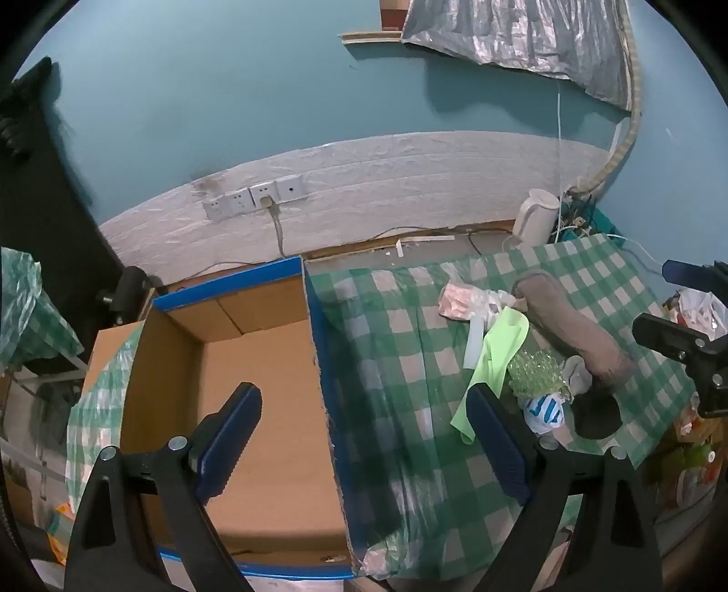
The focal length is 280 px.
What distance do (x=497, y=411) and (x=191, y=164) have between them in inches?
35.66

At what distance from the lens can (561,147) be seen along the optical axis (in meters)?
0.715

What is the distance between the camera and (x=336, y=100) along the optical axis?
1.932 feet

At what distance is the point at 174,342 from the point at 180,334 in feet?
0.066

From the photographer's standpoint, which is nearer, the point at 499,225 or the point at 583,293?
the point at 583,293

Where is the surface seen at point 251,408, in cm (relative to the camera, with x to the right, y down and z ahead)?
(-4.2, 3.9, 9.6)

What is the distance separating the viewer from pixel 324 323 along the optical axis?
0.352 metres

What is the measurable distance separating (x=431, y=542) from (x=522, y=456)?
22.2 cm

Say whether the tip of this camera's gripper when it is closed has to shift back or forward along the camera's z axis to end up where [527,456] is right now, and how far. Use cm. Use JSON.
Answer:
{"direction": "back", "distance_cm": 6.8}

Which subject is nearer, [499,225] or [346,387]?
[346,387]

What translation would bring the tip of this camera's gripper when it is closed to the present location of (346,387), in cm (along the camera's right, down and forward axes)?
(-1.9, 5.9, 18.4)

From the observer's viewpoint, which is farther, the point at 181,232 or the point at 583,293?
the point at 181,232

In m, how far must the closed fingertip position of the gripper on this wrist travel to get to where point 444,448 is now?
0.190

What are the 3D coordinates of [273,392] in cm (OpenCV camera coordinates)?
(-11.0, 10.5, 32.2)

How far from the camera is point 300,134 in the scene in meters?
0.652

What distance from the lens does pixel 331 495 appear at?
24.3 cm

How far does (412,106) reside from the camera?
2.043 feet

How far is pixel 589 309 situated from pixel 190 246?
3.754ft

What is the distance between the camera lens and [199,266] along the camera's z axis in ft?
3.068

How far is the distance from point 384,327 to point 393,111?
0.637 metres

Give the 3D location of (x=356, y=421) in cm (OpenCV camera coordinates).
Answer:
(-0.7, 12.5, 28.7)

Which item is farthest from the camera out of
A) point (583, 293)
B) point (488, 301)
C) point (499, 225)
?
point (499, 225)

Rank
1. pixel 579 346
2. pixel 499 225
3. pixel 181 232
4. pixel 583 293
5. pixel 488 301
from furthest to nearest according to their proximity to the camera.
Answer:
pixel 499 225 > pixel 181 232 > pixel 583 293 > pixel 488 301 > pixel 579 346

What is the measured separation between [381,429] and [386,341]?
10.7 cm

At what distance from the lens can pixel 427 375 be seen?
31.1 centimetres

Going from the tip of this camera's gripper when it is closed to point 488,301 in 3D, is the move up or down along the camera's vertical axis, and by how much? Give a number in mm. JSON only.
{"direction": "up", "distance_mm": 42}

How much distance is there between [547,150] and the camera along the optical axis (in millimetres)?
734
